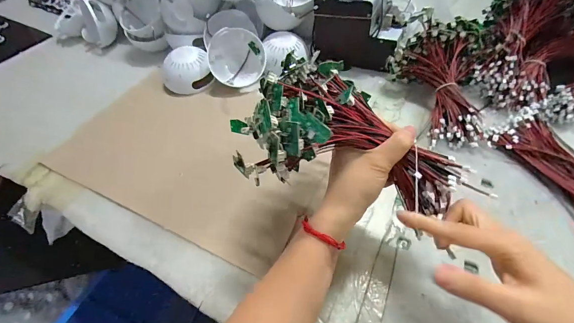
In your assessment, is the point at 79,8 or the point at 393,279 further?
the point at 79,8

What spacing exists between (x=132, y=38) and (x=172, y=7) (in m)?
0.159

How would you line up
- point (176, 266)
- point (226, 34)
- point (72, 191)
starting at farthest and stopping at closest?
point (226, 34) > point (72, 191) > point (176, 266)

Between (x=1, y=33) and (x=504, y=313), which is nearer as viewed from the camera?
(x=504, y=313)

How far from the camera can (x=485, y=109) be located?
55.0 centimetres

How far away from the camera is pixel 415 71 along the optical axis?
0.555 metres

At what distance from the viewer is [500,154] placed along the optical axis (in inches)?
18.62

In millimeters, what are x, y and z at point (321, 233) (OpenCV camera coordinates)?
(34, 71, 302)

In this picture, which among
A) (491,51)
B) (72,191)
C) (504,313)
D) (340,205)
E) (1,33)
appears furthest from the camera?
(1,33)

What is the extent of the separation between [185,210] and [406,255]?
38.4 centimetres

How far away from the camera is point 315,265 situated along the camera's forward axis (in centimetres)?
30.8

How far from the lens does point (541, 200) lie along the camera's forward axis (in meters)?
0.426

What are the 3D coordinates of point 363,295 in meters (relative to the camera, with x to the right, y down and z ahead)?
(0.091, 0.160, 0.365)

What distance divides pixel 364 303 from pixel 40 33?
118.0 centimetres

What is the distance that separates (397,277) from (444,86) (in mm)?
328

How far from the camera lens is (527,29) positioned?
0.525m

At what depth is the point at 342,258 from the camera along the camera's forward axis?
0.393 metres

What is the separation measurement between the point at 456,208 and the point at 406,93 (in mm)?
359

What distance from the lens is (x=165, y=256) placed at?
40.4cm

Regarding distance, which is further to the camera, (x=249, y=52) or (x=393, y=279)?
(x=249, y=52)

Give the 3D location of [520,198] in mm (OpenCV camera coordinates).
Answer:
(331, 52, 435)

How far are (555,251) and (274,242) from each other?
35.8 cm

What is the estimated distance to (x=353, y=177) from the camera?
308 mm
